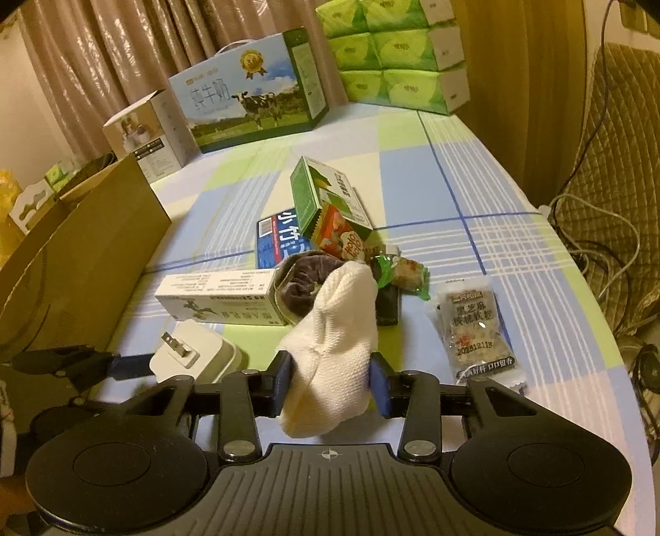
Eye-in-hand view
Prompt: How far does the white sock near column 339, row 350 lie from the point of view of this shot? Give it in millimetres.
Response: About 133 mm from the camera.

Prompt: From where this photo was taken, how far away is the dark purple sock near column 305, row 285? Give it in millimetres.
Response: Roughly 214 mm from the viewpoint.

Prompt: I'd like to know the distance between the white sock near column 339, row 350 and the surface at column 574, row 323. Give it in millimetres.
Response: They're about 183 mm apart.

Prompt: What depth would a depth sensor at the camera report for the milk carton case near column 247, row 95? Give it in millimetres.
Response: 485 mm from the camera.

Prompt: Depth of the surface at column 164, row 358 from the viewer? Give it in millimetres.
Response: Depth: 210 mm.

